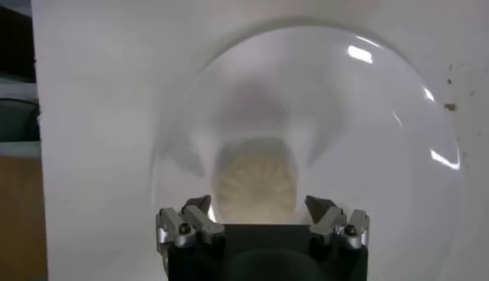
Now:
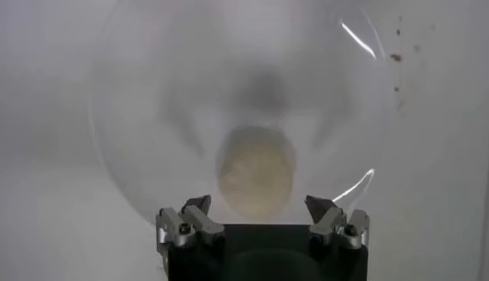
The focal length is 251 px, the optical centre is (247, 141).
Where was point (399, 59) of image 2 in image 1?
[453, 108]
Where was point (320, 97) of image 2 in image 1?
[378, 161]
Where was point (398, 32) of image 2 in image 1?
[449, 81]
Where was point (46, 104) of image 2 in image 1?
[111, 210]
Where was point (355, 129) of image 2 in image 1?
[419, 188]
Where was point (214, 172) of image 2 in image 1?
hidden
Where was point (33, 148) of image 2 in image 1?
[102, 255]
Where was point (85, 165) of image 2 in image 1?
[153, 265]
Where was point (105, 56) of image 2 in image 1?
[162, 157]
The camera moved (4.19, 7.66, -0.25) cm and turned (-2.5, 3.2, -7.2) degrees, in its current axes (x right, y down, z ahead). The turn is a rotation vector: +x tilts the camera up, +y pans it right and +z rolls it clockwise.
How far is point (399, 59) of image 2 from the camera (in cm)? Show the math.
Match in image 1: (453, 108)
Lens distortion: small
With the camera's turn undone = (453, 108) rotated by (2.5, -3.2, 7.2) degrees = (434, 123)
Shift in y = 123 − 59 = 64 px
Pixels from centre = 123 − 141 = -18 px
Depth = (focal length × move down − pixels from centre × move ahead) ÷ shift = (251 × 7.66 − (-18) × (-0.25)) ÷ 64 = (1922.66 − 4.5) ÷ 64 = 1918.16 ÷ 64 = 30.0 cm
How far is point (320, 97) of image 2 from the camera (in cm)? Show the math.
Match in image 1: (378, 161)
Lens distortion: small
With the camera's turn undone = (378, 161) rotated by (2.5, -3.2, 7.2) degrees = (358, 165)
Shift in y = 165 − 97 = 68 px
Pixels from centre = 165 − 141 = 24 px
Depth = (focal length × move down − pixels from centre × move ahead) ÷ shift = (251 × 7.66 − 24 × (-0.25)) ÷ 68 = (1922.66 − (-6)) ÷ 68 = 1928.66 ÷ 68 = 28.4 cm
